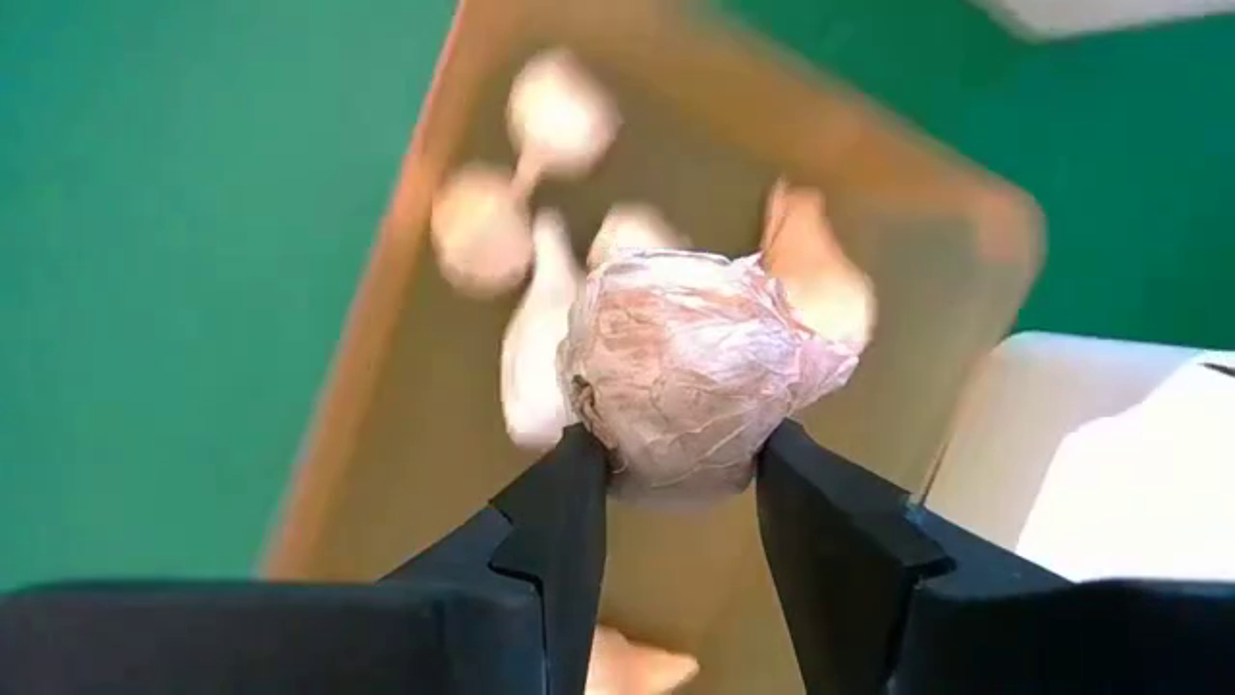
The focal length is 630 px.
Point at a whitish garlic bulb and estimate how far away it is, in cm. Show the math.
Pixel: (477, 222)
Endpoints: (431, 237), (528, 223)
Apparent size = sqrt((528 - 431)**2 + (237 - 223)**2) = 98 px
Real size ~ 3.2 cm
Distance from the camera = focal length * real size / apparent size = 630 * 3.2 / 98 = 20.6 cm
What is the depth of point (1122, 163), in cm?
28.4
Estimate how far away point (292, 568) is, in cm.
22.6
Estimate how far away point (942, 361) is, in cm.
27.9
